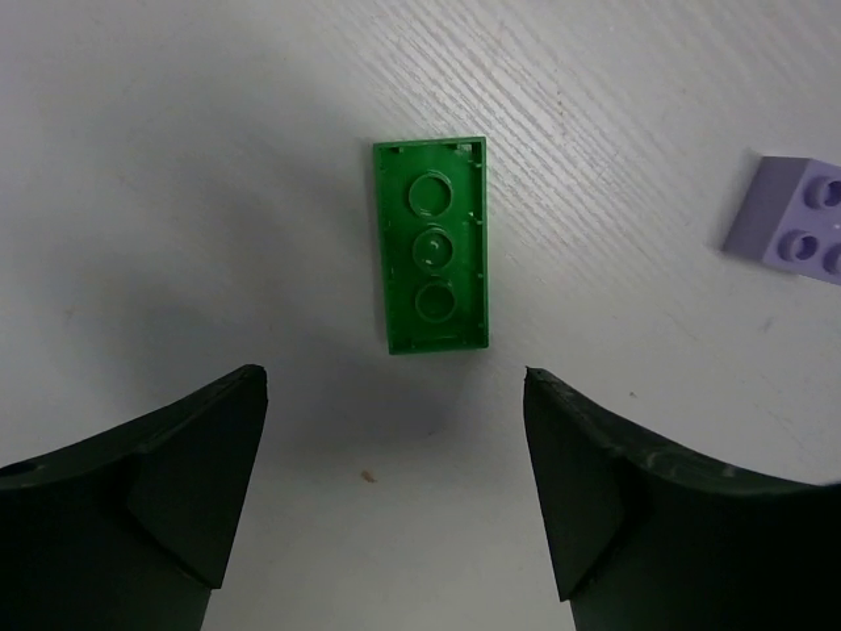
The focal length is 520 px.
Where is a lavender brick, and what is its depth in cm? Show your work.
Location: (802, 217)
Opposite edges: (780, 269), (807, 158)
Span in the image = sqrt((807 - 780)**2 + (269 - 158)**2) = 114 px
Real span ~ 3.2 cm
Distance from the camera = focal length * real span / span in the image = 520 * 3.2 / 114 = 14.6 cm
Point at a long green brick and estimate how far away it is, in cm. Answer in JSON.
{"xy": [431, 247], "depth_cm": 15.8}
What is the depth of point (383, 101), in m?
0.15
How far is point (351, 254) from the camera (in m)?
0.17
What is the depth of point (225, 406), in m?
0.12
